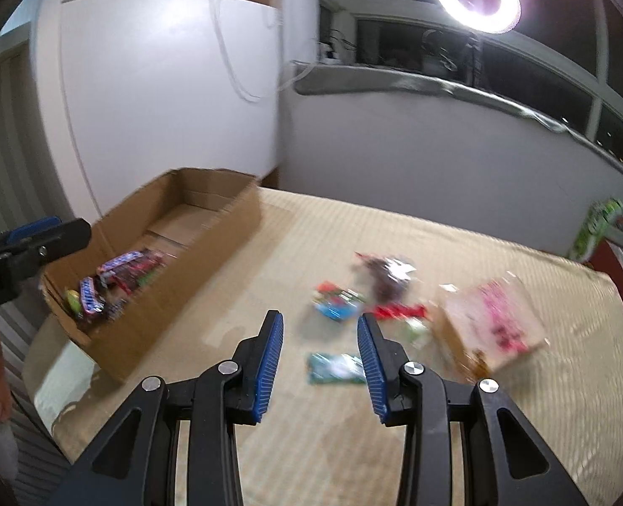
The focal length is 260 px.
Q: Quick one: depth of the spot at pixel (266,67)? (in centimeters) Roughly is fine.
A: I'd say 55 centimeters.
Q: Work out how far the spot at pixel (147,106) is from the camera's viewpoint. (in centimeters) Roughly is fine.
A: 29 centimeters or so.
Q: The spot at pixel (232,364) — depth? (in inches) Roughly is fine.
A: 3 inches from the camera.
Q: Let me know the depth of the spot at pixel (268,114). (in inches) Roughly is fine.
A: Its depth is about 25 inches.
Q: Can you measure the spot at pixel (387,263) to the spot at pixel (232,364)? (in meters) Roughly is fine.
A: Roughly 0.19 meters in a straight line.
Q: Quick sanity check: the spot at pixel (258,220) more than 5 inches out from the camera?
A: yep
